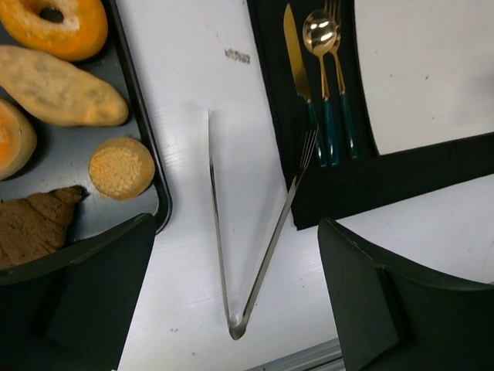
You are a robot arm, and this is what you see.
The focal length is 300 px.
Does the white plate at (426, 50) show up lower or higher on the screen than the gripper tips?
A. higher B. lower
A.
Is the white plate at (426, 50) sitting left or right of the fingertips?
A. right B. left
A.
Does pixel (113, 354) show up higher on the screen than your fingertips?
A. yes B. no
B.
